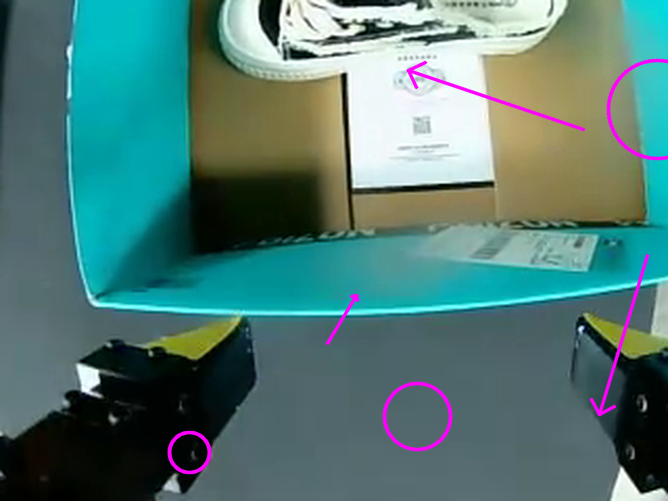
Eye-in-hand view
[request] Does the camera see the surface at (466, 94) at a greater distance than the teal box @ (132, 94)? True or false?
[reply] True
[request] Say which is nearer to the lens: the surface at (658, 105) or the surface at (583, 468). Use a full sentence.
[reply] Comparing the surface at (658, 105) with the surface at (583, 468), the nearer to the camera is the surface at (658, 105).
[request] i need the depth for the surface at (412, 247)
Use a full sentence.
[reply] The surface at (412, 247) sits 28.2cm from the camera.
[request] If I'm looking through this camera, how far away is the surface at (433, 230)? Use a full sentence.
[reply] The surface at (433, 230) has a depth from the camera of 31.8cm.
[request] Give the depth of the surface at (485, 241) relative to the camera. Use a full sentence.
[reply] From the viewpoint of this photo, the surface at (485, 241) is 27.4cm away.
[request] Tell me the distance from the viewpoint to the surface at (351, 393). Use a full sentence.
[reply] From the viewpoint of this photo, the surface at (351, 393) is 38.6cm away.
